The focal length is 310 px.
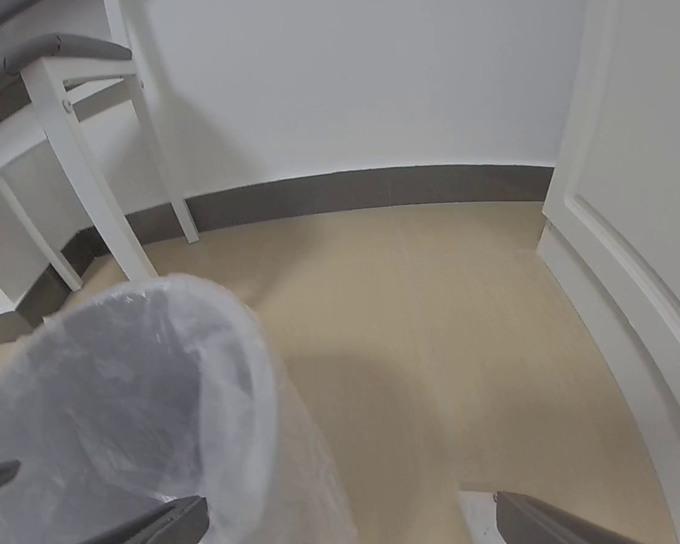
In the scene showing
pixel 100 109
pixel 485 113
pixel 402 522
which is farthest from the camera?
pixel 485 113

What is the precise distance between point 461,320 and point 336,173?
415 millimetres

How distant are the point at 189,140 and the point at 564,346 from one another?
2.565ft

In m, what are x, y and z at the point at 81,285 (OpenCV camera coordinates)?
(-0.646, 0.003, 0.660)

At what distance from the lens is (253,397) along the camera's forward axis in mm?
119

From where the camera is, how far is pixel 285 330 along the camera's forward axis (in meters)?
0.473

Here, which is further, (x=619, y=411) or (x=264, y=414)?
(x=619, y=411)

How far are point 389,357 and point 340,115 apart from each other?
479 mm

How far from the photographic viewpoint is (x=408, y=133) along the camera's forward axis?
2.102 feet

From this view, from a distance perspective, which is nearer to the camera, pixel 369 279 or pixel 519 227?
pixel 369 279

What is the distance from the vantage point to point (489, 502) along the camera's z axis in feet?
0.729

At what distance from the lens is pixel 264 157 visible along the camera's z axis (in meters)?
0.662

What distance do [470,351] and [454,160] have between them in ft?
1.480

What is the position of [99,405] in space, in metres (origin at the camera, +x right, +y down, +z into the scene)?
(-0.194, 0.095, 0.197)

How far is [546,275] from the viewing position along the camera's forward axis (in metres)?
0.518

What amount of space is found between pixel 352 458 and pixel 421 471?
0.080 m

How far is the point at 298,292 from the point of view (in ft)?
1.771

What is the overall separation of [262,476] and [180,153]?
0.710 meters

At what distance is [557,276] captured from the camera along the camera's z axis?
19.74 inches

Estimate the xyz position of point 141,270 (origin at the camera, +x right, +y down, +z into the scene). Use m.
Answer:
(-0.228, -0.011, 0.332)

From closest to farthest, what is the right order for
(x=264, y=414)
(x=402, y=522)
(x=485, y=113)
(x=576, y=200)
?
(x=264, y=414) → (x=402, y=522) → (x=576, y=200) → (x=485, y=113)

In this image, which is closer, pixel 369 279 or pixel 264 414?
pixel 264 414

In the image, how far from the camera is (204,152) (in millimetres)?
643
